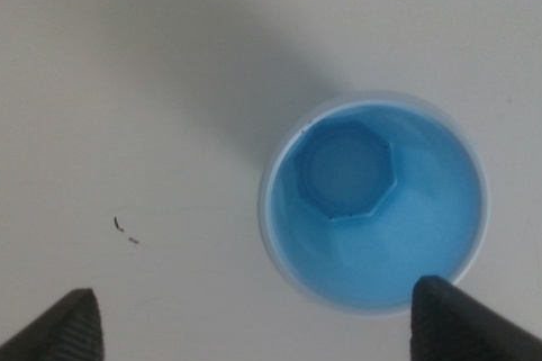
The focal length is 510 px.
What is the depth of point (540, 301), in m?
0.240
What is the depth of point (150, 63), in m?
0.235
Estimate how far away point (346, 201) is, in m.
0.231
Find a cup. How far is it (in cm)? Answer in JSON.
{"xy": [373, 204], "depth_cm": 22.9}
